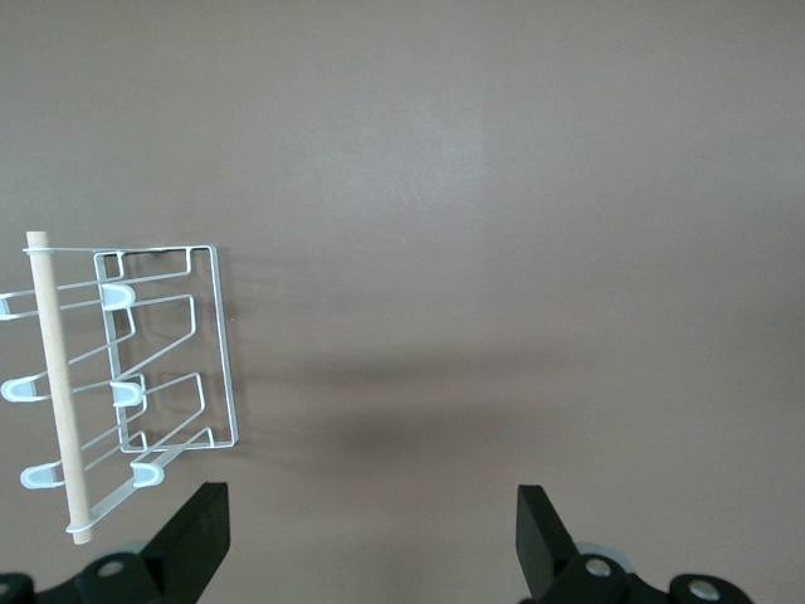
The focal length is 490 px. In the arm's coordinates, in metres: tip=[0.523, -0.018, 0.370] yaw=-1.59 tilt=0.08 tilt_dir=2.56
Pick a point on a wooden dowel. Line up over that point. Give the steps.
Wooden dowel: pixel (38, 239)
Spot straight below the gripper: (411, 311)
Offset right in the picture: about -0.271 m
Offset up in the picture: about 0.089 m
Picture right, in the arm's axes = (cos(yaw), sin(yaw)) = (cos(-1.59), sin(-1.59)) = (-0.019, -1.000)
Picture up, in the arm's axes = (-sin(yaw), cos(yaw)) = (1.000, -0.019)
Move = offset right * picture right + offset up * picture up = -0.271 * (-0.019, -1.000) + 0.089 * (1.000, -0.019) = (0.094, 0.269) m
Target = tip + move = (0.523, -0.018) + (0.094, 0.269) = (0.617, 0.251) m
Length of the move = sqrt(0.094^2 + 0.269^2) = 0.285 m
Already lined up (within 0.02 m)? 0.285 >= 0.02, so no
